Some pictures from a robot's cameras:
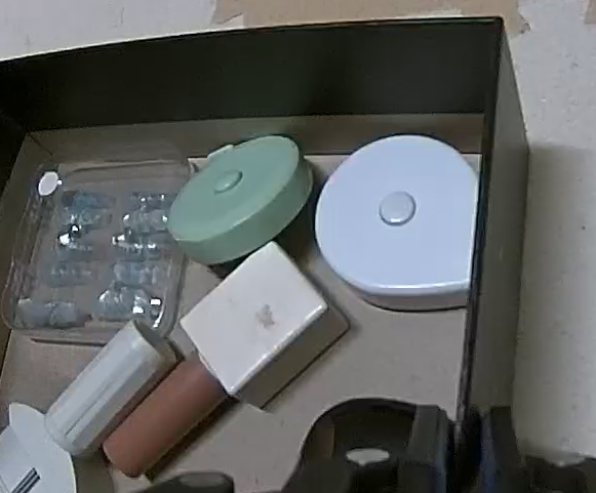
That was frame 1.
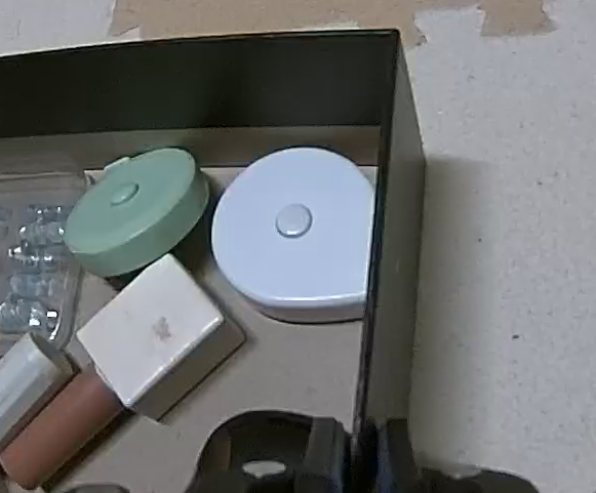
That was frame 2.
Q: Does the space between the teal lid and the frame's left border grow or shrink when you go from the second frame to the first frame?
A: grow
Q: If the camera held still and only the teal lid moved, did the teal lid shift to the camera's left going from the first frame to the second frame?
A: yes
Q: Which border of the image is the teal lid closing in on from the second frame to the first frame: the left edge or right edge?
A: right edge
